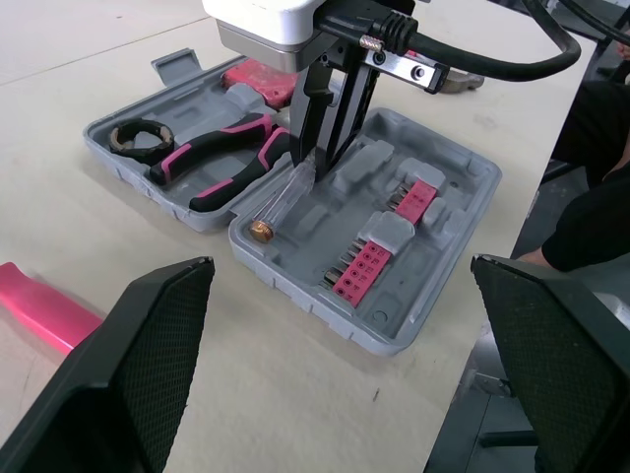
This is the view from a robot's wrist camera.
Behind the point at (360, 423), at a greater camera distance, sits the black tape roll seen at (136, 134), by 9 cm.
The range from the camera to the point at (187, 351) is 8 cm.
In the depth comparison of the point at (120, 162) and the point at (381, 348), the closer one is the point at (381, 348).
With the point at (159, 426) set to zero depth, the point at (212, 388) sits at 12 cm.
From the viewpoint of this photo, the point at (361, 358) is 21 cm away.
The distance separating the point at (212, 388) and the black tape roll seen at (136, 134) is roughly 19 cm.
